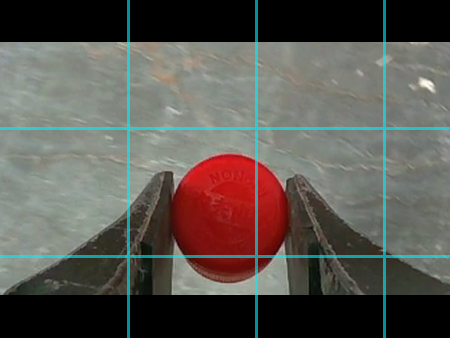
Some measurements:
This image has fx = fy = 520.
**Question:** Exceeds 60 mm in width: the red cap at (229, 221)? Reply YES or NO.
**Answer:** NO

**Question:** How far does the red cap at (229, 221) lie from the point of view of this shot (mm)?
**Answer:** 132

